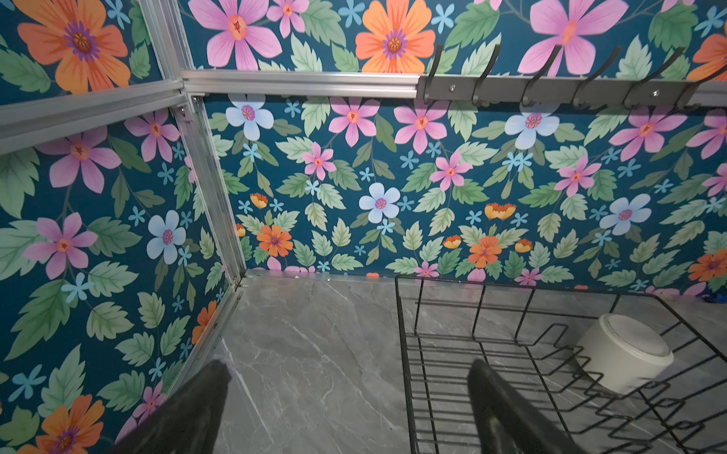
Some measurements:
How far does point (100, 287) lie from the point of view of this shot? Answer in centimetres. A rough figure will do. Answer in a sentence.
The z-distance from the camera to point (100, 287) is 33 cm.

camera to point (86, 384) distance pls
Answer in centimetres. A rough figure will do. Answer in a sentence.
The z-distance from the camera to point (86, 384) is 32 cm.

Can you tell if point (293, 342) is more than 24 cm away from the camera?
Yes.

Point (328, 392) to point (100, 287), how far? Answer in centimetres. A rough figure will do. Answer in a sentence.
distance from point (328, 392) to point (100, 287) is roughly 35 cm

